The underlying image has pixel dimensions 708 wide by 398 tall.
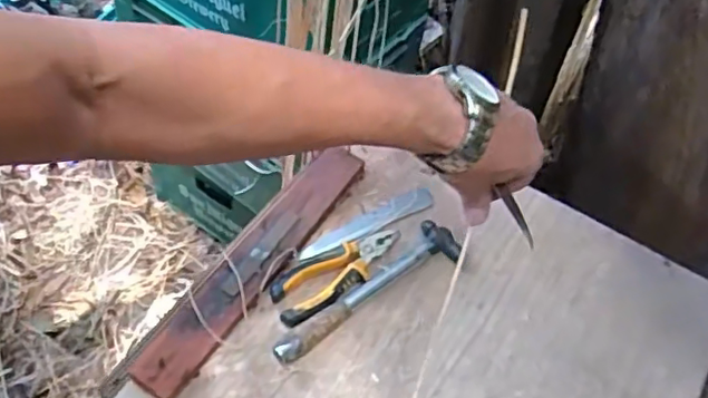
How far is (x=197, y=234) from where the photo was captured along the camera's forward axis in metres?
1.50

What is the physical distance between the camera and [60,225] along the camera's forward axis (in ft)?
4.98

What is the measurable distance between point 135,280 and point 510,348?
3.275 ft

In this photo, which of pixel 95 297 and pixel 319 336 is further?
pixel 95 297

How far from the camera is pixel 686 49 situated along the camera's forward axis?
0.80 m

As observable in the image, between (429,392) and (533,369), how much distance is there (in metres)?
0.12

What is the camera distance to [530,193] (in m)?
0.79

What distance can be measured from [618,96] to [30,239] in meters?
1.29

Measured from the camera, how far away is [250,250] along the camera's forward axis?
26.81 inches

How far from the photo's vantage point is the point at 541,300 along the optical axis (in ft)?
2.34

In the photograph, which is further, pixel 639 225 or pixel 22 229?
pixel 22 229

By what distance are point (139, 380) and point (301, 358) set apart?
0.15 m

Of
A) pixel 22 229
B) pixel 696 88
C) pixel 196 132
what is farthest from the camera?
pixel 22 229

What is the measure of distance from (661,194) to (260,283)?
0.56m

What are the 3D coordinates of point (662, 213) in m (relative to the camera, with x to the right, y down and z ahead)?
(0.409, 0.019, 0.889)

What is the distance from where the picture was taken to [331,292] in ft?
2.20

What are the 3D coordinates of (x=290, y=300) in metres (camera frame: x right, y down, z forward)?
(-0.065, 0.104, 0.669)

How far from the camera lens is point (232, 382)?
0.62 meters

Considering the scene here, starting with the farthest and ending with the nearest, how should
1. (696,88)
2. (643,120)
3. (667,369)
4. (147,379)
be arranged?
(643,120) → (696,88) → (667,369) → (147,379)

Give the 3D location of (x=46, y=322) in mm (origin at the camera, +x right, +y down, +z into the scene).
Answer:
(-663, 267, 1377)

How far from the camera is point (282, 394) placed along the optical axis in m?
0.62

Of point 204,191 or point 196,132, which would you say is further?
point 204,191

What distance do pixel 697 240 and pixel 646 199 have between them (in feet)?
0.28
